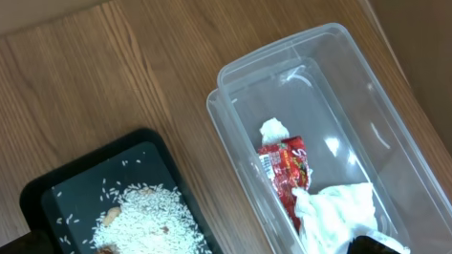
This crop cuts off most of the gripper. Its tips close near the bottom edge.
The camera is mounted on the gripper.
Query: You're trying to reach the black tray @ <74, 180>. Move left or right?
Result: In the photo, the black tray @ <74, 180> is found to the left of the gripper.
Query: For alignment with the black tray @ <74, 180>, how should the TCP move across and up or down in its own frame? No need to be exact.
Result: Aligning the claw with the black tray @ <74, 180> in the end effector's frame takes 0.17m to the left and 0.16m down.
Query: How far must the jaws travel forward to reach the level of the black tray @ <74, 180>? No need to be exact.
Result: The approach depth from the fingertips to the black tray @ <74, 180> is about 0.27m.
